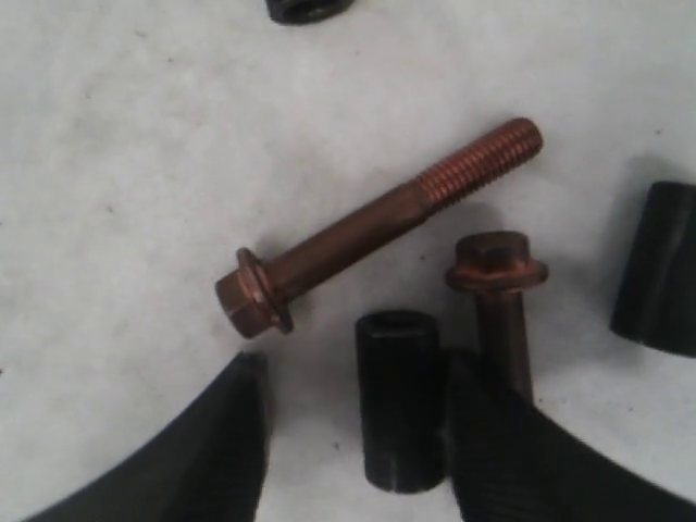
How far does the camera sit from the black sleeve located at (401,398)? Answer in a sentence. That's 0.105 m.
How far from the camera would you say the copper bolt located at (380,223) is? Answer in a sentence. Its depth is about 0.108 m.
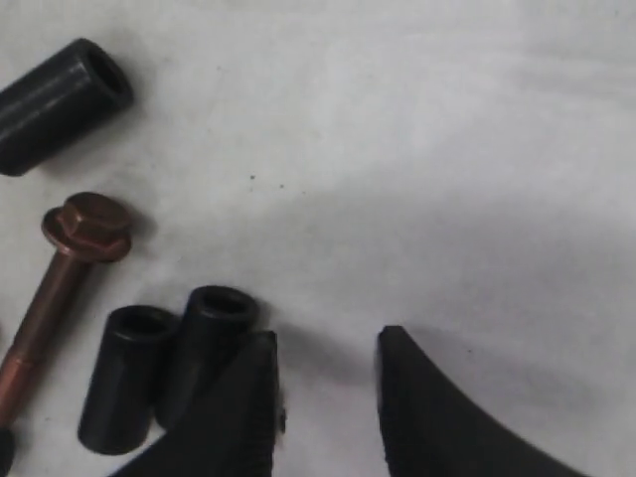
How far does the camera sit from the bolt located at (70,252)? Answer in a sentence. That's 0.111 m.
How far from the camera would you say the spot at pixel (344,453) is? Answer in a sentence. Its depth is about 0.134 m.
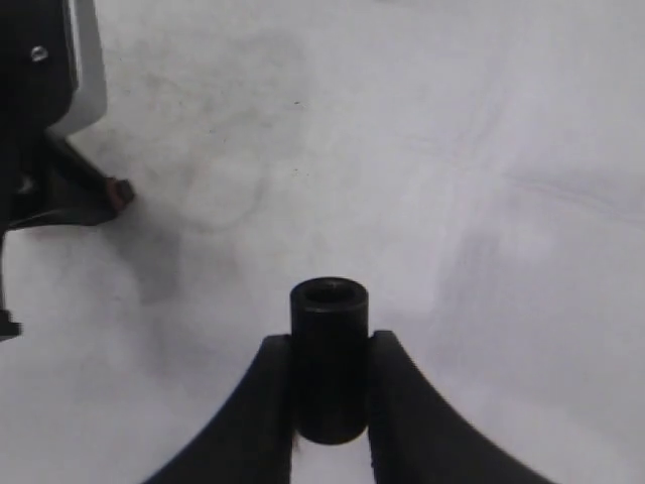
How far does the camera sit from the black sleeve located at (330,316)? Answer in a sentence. That's 0.103 m.
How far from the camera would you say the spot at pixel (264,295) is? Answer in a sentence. Its depth is about 0.268 m.
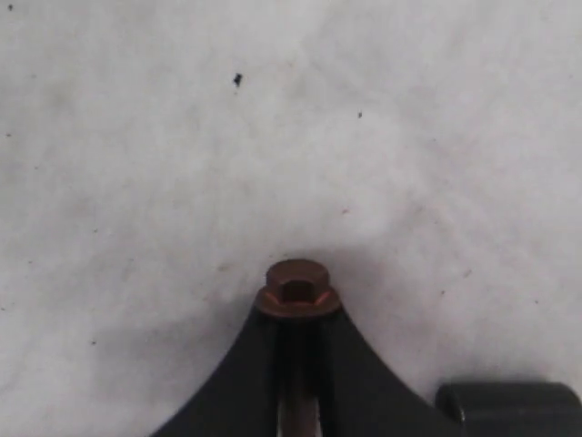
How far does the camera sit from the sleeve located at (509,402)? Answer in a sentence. That's 0.113 m.
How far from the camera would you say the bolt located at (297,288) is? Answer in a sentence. Its depth is about 0.101 m.
